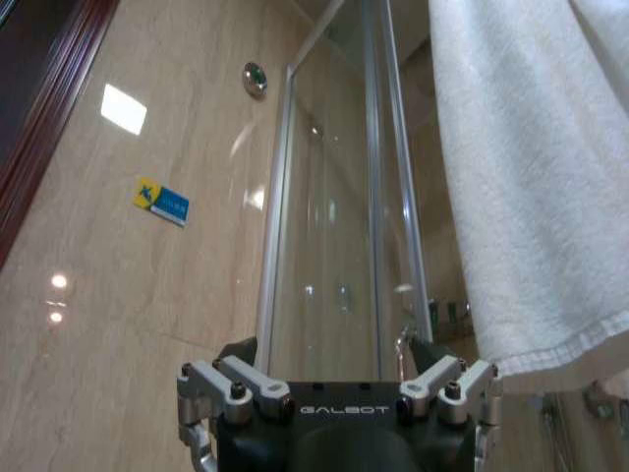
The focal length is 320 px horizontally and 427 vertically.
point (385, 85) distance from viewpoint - 73.7 centimetres
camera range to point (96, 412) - 57.9 centimetres
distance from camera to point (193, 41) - 96.7 centimetres
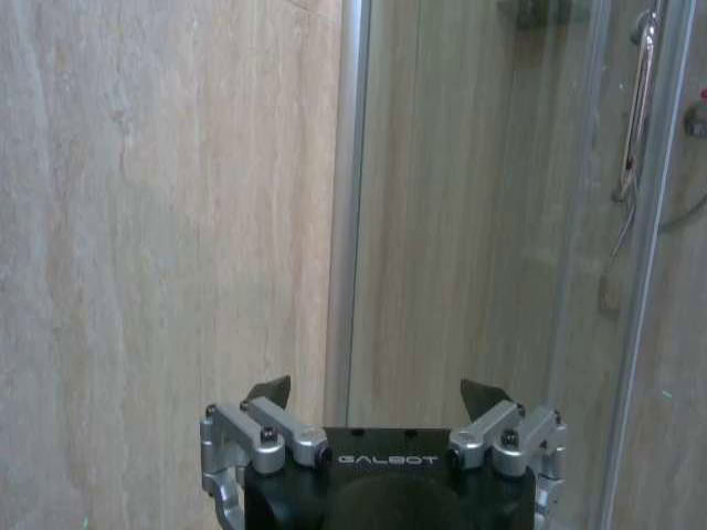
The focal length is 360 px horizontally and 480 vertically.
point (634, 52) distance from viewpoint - 39.7 centimetres
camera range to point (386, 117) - 59.2 centimetres
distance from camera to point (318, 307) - 64.8 centimetres
